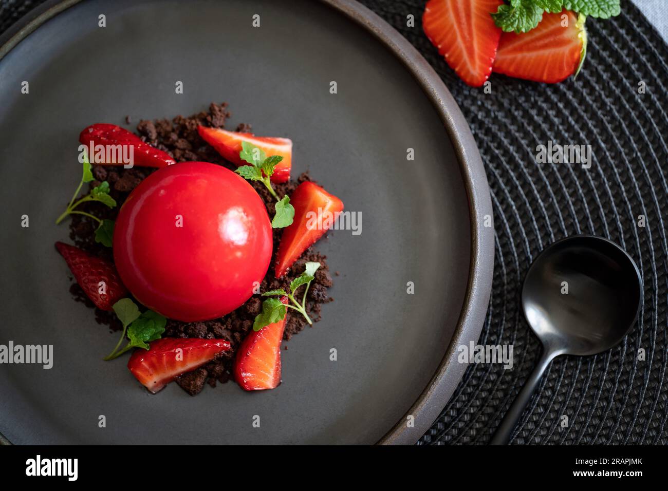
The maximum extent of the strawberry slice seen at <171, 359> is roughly 42 millimetres.
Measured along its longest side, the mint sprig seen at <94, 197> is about 39 millimetres.
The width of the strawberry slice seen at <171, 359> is 17 millimetres.
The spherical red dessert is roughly 62 millimetres across.
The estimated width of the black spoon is 49 millimetres.
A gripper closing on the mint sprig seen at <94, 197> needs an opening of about 26 millimetres.
